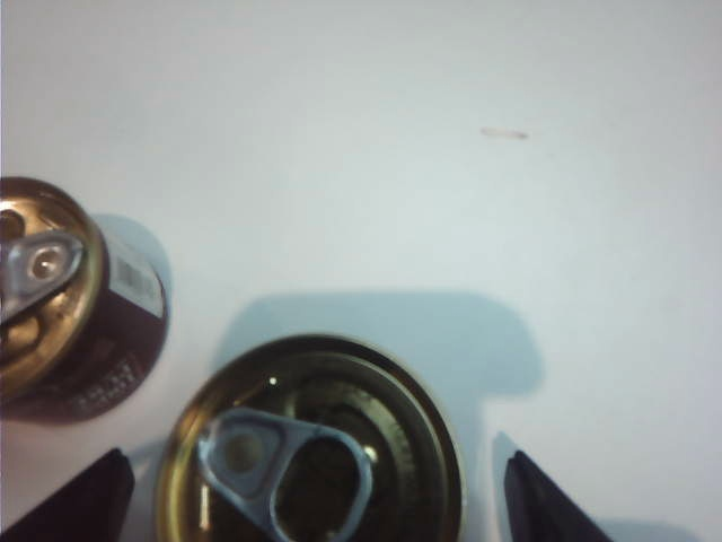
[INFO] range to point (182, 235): 158 millimetres.
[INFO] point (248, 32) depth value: 189 millimetres.
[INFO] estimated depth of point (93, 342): 114 millimetres.
